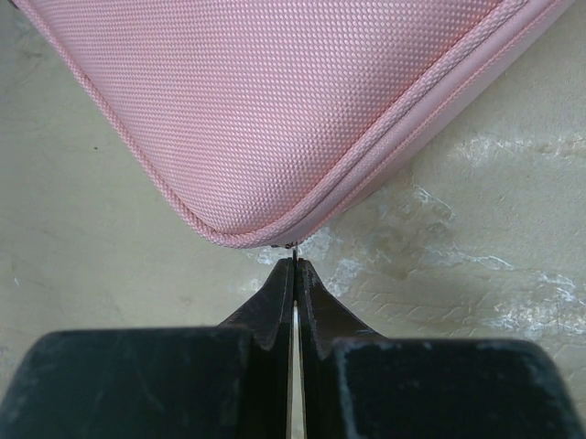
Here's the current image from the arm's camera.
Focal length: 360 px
Give me the range from the camera to the point at x=254, y=47.
a: 5.8 cm b: 20.9 cm c: 11.0 cm
-> c
Depth check: which is nearer the camera, the kit near x=276, y=91 or the point at x=570, y=131?
a: the kit near x=276, y=91 b: the point at x=570, y=131
-> a
Depth check: which is nearer the camera, the point at x=461, y=123 or the point at x=463, y=86?
a: the point at x=461, y=123 b: the point at x=463, y=86
-> b
Say the depth of the point at x=361, y=69.
a: 10.0 cm b: 21.7 cm
-> a
What's the straight distance from the point at x=570, y=131 over to the kit near x=276, y=91?
a: 7.3 cm b: 20.4 cm c: 14.5 cm d: 10.3 cm
-> c
